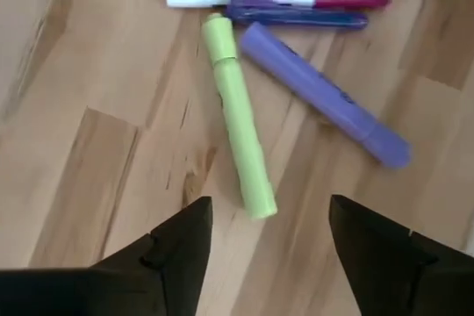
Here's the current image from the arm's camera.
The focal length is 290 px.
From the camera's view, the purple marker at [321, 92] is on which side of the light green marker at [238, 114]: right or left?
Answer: right
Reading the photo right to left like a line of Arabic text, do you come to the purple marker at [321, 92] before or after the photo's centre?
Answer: before
